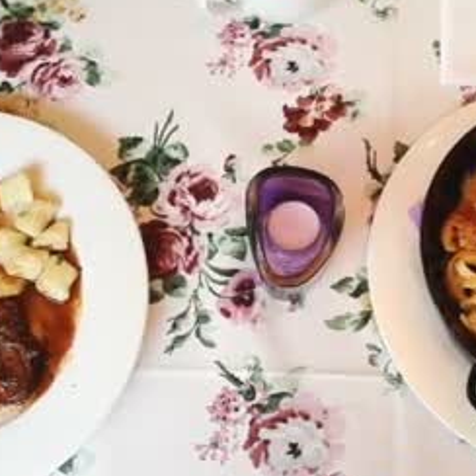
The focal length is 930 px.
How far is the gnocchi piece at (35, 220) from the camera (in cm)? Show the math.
Endpoints: (51, 201), (21, 231)
Actual size ≈ 4.3 cm
Apparent size = √((51 − 21)² + (231 − 201)²) = 42 px
Distance = focal length × actual size / apparent size = 930 × 4.3 / 42 = 95.2 cm
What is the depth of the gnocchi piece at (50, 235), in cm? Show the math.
Endpoints: (32, 239), (70, 239)
Actual size ≈ 3.8 cm
Apparent size = 70 − 32 = 38 px
Distance = focal length × actual size / apparent size = 930 × 3.8 / 38 = 93.0 cm
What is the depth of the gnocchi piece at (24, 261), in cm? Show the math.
Endpoints: (0, 253), (44, 267)
Actual size ≈ 4.8 cm
Apparent size = √((44 − 0)² + (267 − 253)²) = 46 px
Distance = focal length × actual size / apparent size = 930 × 4.8 / 46 = 97.0 cm
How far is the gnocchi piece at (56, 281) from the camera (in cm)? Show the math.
Endpoints: (70, 261), (46, 298)
Actual size ≈ 4.3 cm
Apparent size = √((70 − 46)² + (298 − 261)²) = 44 px
Distance = focal length × actual size / apparent size = 930 × 4.3 / 44 = 90.9 cm
